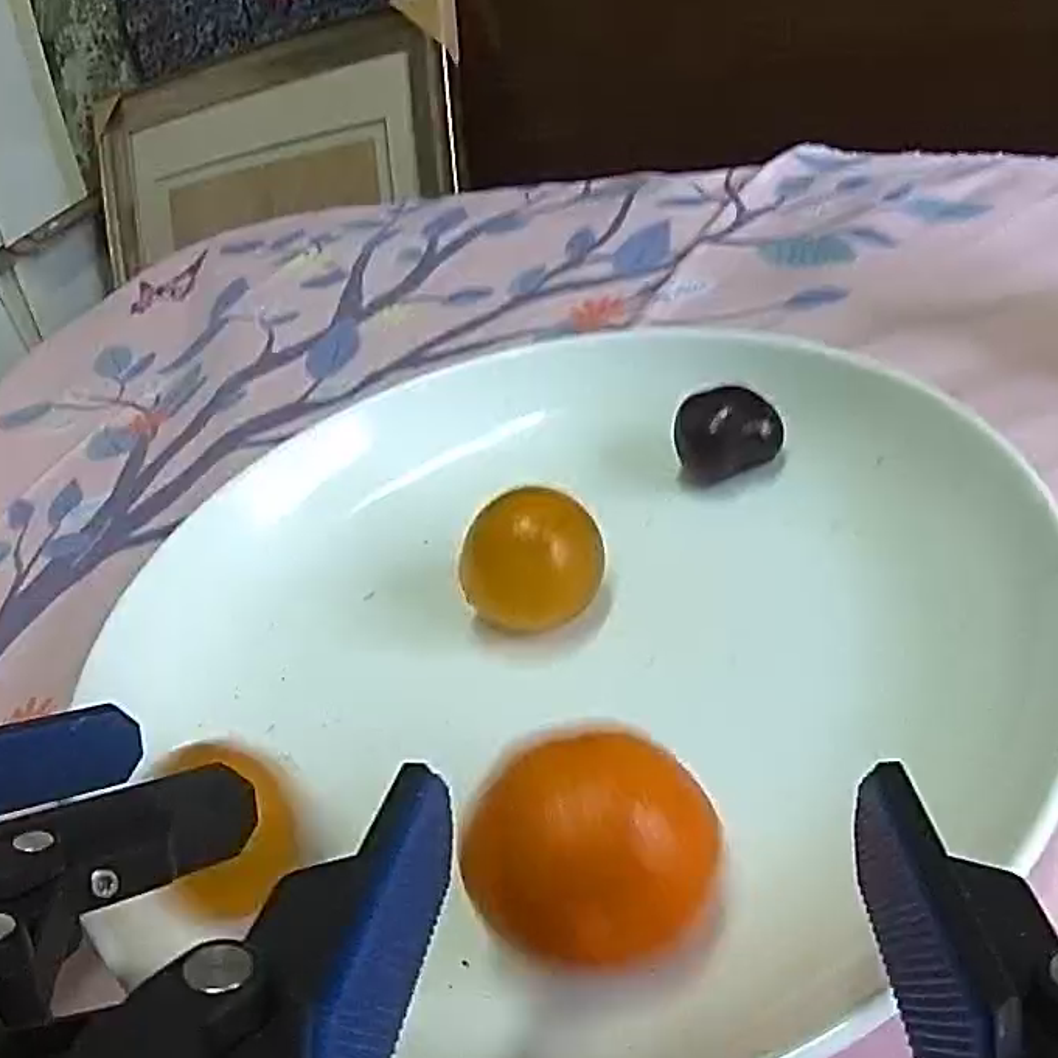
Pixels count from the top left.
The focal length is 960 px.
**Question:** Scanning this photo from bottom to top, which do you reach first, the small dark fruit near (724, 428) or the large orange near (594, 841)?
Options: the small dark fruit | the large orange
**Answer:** the large orange

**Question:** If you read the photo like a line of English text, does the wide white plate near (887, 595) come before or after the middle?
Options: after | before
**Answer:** after

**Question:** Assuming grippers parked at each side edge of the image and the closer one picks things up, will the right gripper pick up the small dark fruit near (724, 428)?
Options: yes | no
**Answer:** yes

